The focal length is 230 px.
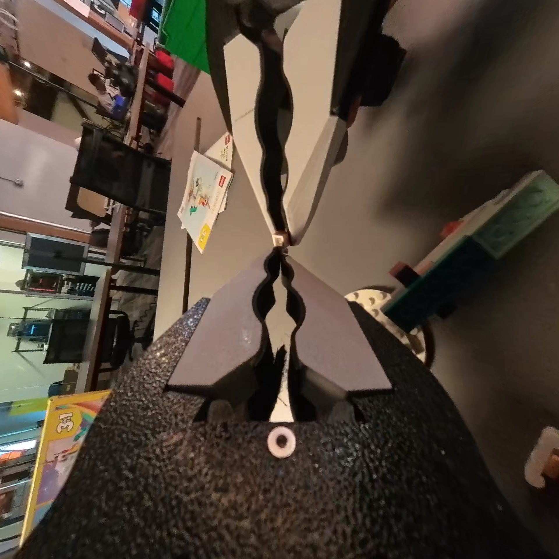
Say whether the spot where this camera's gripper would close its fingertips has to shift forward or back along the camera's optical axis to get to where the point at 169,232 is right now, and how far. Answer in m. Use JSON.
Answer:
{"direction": "forward", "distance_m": 0.371}

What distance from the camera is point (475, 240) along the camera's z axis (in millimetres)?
98

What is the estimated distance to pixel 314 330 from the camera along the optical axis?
82 millimetres

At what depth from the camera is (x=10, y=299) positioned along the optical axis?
4414 mm

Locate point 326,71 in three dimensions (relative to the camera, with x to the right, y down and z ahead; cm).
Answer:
(1.9, -8.4, 9.4)

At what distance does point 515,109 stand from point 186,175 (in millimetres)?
507

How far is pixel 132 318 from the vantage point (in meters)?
4.063

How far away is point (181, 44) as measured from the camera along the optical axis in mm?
349

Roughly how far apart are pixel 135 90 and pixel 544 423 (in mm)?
3585

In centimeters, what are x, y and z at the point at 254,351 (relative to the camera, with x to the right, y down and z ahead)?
(-0.8, 2.3, 7.4)

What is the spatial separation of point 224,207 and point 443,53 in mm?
258

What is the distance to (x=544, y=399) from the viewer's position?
9.1 centimetres

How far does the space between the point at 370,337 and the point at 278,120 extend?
125 mm

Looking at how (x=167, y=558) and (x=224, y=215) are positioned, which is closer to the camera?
(x=167, y=558)

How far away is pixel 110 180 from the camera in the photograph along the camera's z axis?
1.665 m

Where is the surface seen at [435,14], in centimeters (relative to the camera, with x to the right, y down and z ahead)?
(9.7, -16.5, 14.6)

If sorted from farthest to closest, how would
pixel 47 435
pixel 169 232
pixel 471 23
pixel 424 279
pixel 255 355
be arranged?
pixel 169 232, pixel 47 435, pixel 471 23, pixel 424 279, pixel 255 355

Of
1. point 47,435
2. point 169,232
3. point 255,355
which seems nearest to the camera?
point 255,355

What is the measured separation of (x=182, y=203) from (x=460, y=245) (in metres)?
0.470

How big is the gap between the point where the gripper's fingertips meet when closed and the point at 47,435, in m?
0.365

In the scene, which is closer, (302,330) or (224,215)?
(302,330)

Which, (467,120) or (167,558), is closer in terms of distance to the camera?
(167,558)

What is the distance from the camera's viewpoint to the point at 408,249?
0.452ft

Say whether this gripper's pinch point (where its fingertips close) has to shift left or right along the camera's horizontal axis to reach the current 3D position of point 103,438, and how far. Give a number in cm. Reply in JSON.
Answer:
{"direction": "left", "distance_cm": 4.0}

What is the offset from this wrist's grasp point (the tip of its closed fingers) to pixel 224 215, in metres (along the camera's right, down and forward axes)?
(-0.077, -0.075, 0.176)

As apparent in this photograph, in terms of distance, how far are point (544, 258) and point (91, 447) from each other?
164mm

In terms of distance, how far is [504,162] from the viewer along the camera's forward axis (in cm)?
11.1
